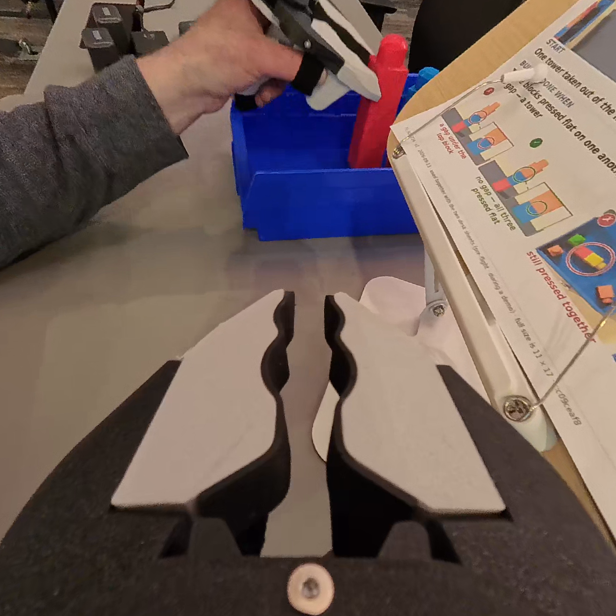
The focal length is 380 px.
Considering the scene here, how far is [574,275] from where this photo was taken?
181mm

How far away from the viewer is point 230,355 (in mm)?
95

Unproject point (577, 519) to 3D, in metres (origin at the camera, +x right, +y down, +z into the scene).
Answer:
(0.044, 0.035, 0.060)

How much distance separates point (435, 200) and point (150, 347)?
0.915 feet

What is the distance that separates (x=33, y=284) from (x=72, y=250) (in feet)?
0.185

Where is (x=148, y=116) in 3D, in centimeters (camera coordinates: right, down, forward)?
(-14.4, -16.9, 35.1)

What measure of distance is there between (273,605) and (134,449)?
3.9 cm

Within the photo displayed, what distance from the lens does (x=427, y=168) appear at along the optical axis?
0.828 ft

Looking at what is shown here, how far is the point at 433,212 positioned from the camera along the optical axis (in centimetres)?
23.0

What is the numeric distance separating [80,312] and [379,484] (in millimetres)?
389

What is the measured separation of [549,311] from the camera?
178 millimetres

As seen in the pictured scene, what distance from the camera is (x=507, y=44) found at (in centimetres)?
27.2

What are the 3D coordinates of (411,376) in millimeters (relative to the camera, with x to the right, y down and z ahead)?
(24, 17, 89)

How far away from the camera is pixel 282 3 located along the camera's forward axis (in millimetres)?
323

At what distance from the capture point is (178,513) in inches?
2.36

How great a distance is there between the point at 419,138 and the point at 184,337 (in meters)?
0.265

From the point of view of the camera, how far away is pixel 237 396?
0.082m
